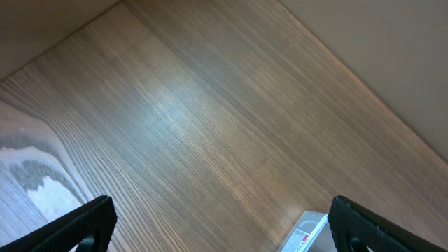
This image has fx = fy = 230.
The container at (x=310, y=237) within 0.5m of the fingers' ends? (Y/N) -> Y
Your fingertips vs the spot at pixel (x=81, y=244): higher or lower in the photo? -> higher
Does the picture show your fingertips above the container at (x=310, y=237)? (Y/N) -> Y
